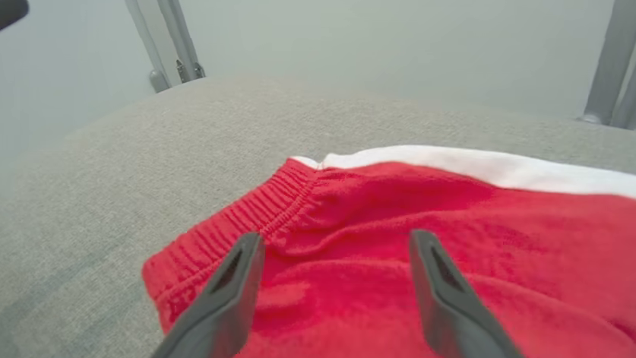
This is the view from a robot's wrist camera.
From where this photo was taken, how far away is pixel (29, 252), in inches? Depth: 10.2 in.
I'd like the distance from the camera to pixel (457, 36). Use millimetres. I'd estimate 616 mm.
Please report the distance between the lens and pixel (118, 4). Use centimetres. Estimated at 96.4 cm.
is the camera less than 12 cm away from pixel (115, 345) No.
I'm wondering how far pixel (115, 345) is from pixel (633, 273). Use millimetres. Close to 216 mm.
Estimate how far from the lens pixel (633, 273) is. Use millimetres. Estimated at 110 mm.
